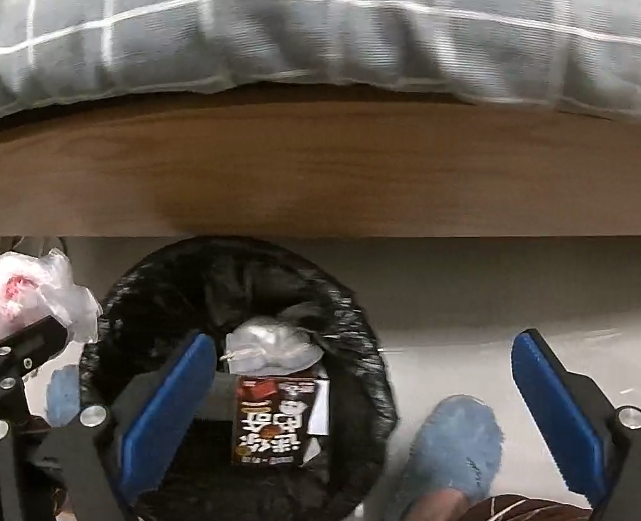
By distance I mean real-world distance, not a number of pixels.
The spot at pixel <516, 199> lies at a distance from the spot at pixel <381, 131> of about 12.7 cm.
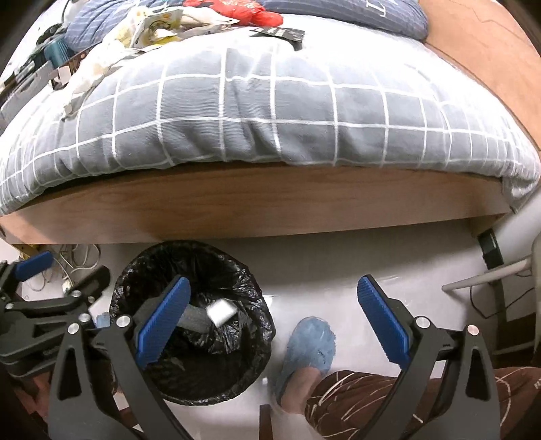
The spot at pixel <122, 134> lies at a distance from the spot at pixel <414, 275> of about 79.7 cm.
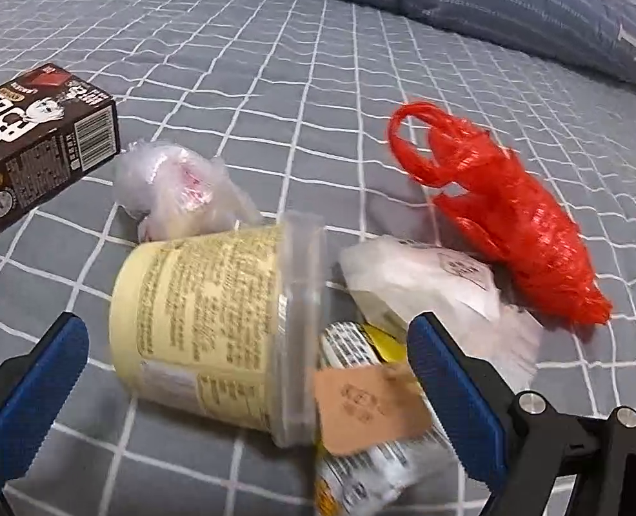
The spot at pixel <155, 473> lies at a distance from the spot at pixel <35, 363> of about 8.4 cm.
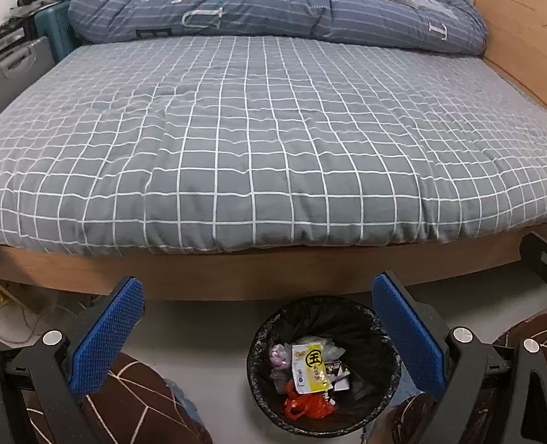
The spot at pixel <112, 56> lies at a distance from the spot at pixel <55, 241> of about 76.9 cm.
